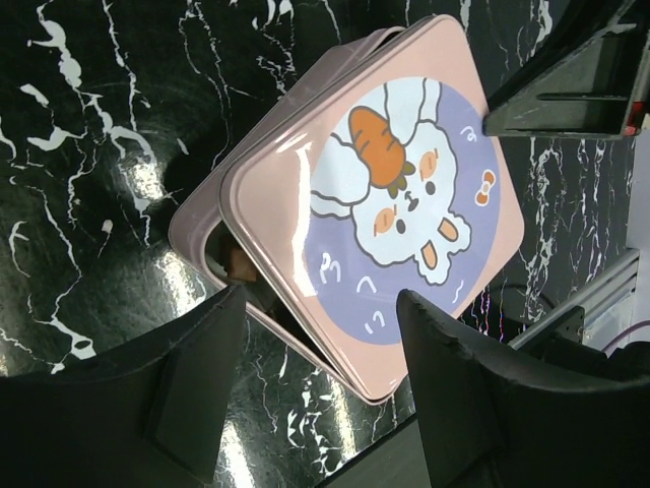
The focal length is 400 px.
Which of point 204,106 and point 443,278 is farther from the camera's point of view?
point 443,278

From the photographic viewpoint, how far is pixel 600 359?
46.4 cm

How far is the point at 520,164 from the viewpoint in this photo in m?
0.418

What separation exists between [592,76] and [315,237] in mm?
199

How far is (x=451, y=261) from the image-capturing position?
0.267m

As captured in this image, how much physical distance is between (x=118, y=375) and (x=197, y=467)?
4.8 centimetres

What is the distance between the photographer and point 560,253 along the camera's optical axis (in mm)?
508

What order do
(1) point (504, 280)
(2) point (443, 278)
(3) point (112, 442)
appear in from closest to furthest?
(3) point (112, 442) → (2) point (443, 278) → (1) point (504, 280)

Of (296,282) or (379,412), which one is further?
(379,412)

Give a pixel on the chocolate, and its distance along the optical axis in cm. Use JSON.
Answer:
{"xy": [242, 266], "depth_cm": 19.8}

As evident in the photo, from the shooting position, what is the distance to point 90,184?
0.661ft

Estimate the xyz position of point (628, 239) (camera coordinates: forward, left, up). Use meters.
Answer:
(0.646, -0.498, 0.014)

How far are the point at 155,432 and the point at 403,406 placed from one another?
34.7 cm

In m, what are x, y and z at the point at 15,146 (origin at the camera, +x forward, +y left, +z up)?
(0.182, 0.144, 0.047)

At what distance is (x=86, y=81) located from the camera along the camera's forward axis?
19.2 centimetres

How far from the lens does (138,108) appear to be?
20.7 centimetres

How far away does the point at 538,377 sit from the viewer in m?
0.071

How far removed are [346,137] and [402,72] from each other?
0.051 metres
